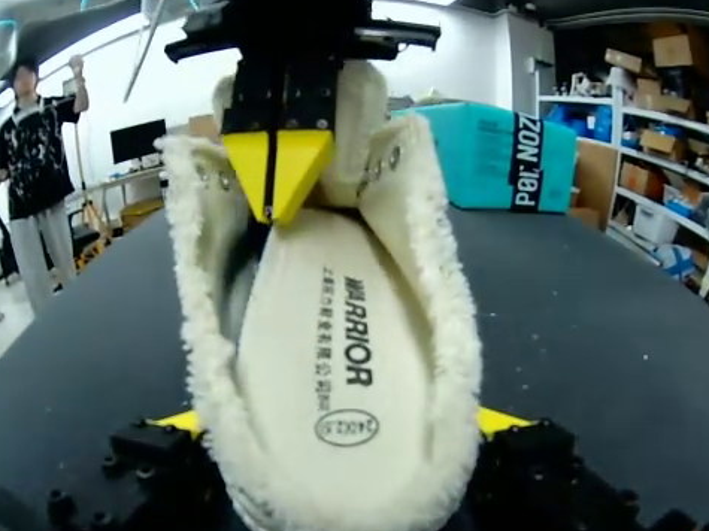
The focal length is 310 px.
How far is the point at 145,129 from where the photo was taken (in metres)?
2.431

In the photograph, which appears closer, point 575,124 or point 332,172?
point 332,172

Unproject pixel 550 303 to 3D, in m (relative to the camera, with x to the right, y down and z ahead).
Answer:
(0.134, 0.023, 0.184)

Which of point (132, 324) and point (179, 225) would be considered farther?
point (132, 324)

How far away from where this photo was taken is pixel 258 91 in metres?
0.109

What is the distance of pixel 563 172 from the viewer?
402mm

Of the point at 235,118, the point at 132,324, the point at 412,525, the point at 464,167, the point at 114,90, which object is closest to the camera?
the point at 412,525

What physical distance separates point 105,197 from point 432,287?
3.653 metres

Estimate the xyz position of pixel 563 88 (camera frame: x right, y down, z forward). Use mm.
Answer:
(2598, -2242, 2777)

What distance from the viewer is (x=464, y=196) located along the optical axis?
0.397 meters

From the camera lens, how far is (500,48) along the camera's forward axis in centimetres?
296.2

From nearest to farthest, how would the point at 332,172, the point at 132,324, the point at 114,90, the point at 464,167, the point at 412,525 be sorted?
1. the point at 412,525
2. the point at 332,172
3. the point at 132,324
4. the point at 464,167
5. the point at 114,90

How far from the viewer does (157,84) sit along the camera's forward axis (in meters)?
2.398

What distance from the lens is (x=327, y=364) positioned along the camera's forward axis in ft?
0.271

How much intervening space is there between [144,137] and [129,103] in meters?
0.538

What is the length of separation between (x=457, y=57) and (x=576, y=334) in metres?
3.982

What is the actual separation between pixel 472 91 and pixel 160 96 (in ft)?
11.554

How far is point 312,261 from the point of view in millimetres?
113

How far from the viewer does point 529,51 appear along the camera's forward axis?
288.3 centimetres

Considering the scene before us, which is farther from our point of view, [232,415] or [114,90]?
[114,90]

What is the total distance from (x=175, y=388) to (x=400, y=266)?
0.113 metres

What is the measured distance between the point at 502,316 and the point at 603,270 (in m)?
0.173

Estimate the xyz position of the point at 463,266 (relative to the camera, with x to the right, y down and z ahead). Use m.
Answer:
(0.086, 0.000, 0.238)
